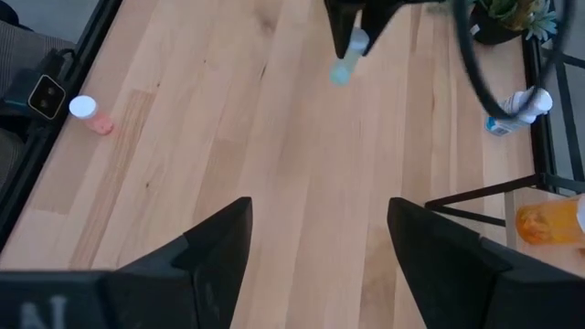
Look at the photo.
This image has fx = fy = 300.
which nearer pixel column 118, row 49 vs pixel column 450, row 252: pixel column 450, row 252
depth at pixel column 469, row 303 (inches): 2.5
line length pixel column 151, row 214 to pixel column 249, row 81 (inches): 9.2
